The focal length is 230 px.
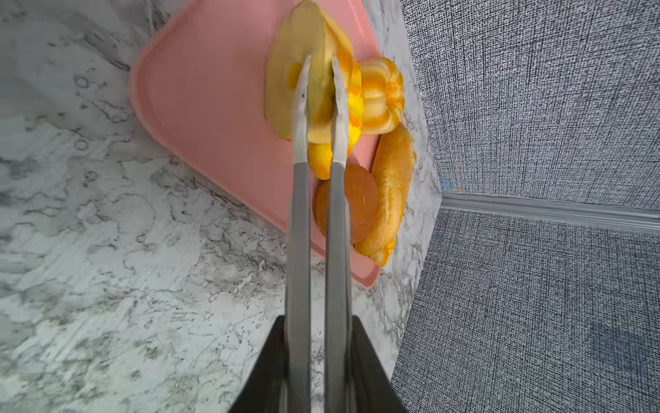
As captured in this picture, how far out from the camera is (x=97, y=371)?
0.139 meters

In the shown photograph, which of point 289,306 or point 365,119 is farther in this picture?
point 365,119

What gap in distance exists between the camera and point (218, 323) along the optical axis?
0.637 ft

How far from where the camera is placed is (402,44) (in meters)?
0.402

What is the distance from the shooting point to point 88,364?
0.444 feet

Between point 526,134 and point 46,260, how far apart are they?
28.48 inches

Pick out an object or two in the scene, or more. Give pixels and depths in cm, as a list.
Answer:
- pink tray [214,107]: 17.3 cm
- pale bun [318,92]: 14.5 cm

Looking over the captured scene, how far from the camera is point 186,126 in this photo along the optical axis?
0.160 metres

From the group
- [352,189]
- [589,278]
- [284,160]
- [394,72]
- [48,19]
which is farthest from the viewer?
[589,278]

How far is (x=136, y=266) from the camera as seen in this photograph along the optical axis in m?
0.148

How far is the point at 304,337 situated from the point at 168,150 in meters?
0.135

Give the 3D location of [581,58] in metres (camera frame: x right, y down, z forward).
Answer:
(0.425, -0.213, 0.374)

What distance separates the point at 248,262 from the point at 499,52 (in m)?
0.531

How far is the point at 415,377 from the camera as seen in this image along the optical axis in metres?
0.562

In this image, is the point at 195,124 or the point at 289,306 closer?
the point at 289,306

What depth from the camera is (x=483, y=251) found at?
637 millimetres

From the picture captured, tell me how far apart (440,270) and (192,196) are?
0.689m

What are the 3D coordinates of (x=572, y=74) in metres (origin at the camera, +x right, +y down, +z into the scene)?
(0.431, -0.199, 0.394)
